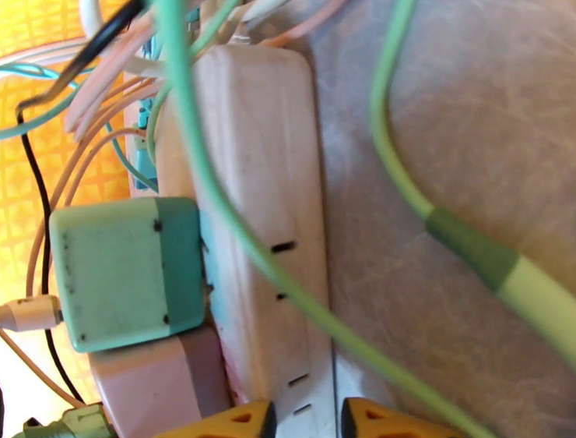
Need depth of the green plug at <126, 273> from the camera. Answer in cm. 7.8 cm, roughly.
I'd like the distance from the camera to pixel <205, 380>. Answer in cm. About 9.3 cm from the camera.
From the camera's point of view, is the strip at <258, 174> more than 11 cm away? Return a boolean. false
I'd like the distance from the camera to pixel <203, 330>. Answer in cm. Around 9.5 cm.
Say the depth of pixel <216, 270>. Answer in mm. 86 mm.
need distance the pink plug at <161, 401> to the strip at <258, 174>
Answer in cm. It's about 7.5 cm.
